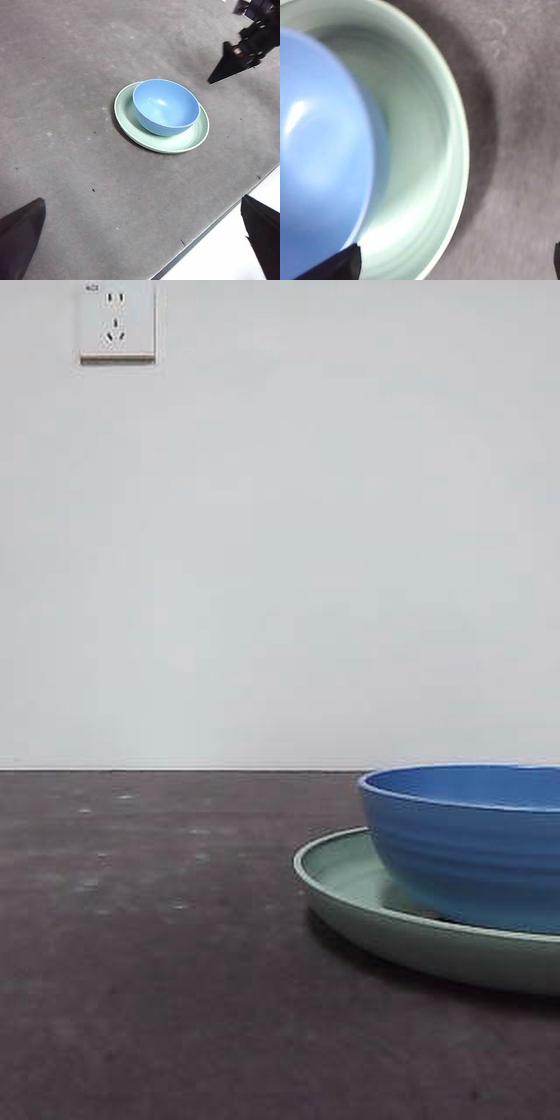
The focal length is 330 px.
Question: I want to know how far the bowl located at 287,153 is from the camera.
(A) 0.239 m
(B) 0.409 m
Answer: A

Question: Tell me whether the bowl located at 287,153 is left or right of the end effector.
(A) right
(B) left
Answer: B

